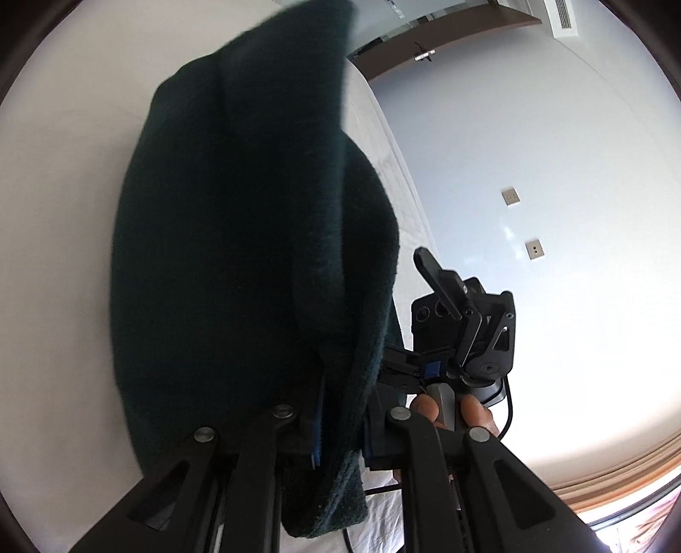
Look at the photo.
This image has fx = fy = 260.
Work out how far the surface at (470, 312) is from the camera's viewpoint. Measure in cm. Tell me briefly.
Answer: Estimated at 17.4 cm.
What's the straight distance from the surface at (470, 312) over to the surface at (410, 427)? Measure in cm. Tell me briefly.
Answer: Straight line: 12.9 cm.
Estimate the distance that separates the surface at (431, 216) and the surface at (530, 142). Measure in cm. Tell me briefly.
Answer: Around 80.2 cm.
